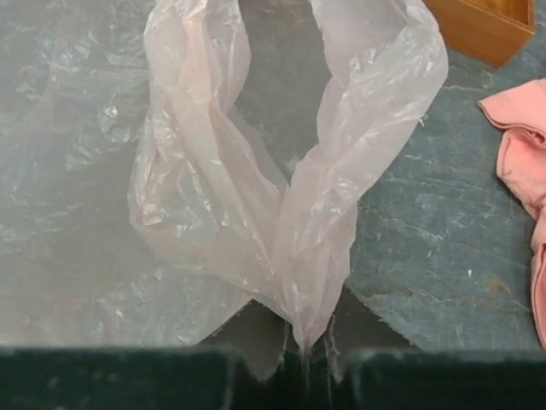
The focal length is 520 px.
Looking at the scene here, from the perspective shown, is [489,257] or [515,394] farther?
[489,257]

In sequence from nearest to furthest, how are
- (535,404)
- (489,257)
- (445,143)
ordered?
(535,404) → (489,257) → (445,143)

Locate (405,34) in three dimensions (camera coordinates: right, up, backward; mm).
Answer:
(21, 26, -79)

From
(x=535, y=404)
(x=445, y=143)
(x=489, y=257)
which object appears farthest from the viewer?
(x=445, y=143)

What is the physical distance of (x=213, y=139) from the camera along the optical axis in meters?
0.085

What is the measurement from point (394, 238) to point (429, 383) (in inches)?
13.13

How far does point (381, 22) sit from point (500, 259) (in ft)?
1.096

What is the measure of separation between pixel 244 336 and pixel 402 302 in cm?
27.4

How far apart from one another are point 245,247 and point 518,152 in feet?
1.284

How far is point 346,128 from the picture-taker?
0.079 metres

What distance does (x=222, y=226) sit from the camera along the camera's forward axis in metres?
0.086

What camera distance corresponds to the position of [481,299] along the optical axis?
354 mm

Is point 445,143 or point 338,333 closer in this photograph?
point 338,333

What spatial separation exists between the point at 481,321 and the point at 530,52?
0.281 m

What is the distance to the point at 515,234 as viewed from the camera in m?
0.384

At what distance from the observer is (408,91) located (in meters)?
0.078

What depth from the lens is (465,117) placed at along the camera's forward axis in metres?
0.421

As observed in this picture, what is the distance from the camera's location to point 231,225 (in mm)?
84

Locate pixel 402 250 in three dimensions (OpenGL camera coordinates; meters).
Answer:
(0.090, -0.032, -0.354)

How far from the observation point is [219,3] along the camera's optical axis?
0.292ft

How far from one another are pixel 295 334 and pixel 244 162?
2.9 cm

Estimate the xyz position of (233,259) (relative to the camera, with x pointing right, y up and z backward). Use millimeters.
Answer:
(-6, -9, -84)

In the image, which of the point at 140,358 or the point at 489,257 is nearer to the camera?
the point at 140,358
